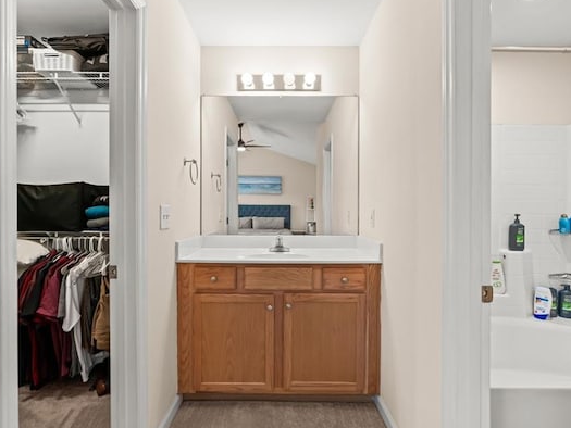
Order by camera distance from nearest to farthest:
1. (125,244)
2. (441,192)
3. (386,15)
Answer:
(441,192) < (125,244) < (386,15)

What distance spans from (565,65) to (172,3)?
2485mm

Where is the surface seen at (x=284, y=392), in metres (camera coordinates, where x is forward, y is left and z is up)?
(2.59, 0.01, -1.06)

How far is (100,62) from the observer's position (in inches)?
112

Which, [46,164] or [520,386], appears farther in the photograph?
[46,164]

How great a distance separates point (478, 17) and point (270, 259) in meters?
1.66

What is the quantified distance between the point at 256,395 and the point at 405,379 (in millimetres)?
999

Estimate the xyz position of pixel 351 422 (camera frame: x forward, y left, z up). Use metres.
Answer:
(2.41, -0.36, -1.14)

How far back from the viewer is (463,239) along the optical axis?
147cm

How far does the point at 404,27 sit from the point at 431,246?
1091mm

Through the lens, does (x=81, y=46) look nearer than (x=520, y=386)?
No

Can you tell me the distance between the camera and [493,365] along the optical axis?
2728mm

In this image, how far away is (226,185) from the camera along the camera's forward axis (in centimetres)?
327

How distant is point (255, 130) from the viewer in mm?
3262

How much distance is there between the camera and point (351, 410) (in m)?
2.56

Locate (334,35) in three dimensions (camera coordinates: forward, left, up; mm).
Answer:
(3043, -337, 1235)

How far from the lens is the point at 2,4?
3.11 ft

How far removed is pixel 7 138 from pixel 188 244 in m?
1.82

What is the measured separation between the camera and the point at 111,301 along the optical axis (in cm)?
188

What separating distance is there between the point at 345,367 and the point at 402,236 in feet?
3.14

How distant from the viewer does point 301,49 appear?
3.27 m

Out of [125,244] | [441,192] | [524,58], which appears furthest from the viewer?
[524,58]

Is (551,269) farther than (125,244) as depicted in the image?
Yes
